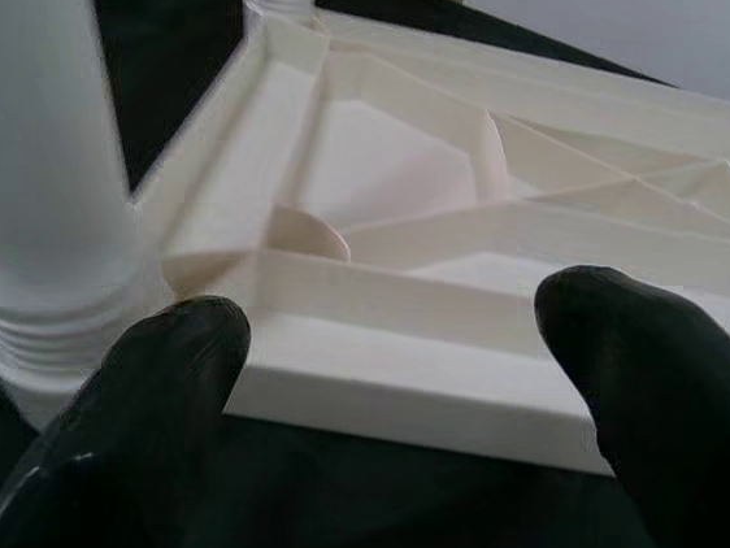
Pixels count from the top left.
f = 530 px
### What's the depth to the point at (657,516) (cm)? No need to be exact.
Its depth is about 7 cm.

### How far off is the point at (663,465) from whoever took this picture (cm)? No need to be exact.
Maybe 7 cm.

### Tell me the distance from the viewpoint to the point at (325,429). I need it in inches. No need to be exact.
It's 6 in away.

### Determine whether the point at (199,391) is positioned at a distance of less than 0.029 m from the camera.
no

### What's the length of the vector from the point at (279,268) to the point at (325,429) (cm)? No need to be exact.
Roughly 5 cm.

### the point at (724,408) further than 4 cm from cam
yes

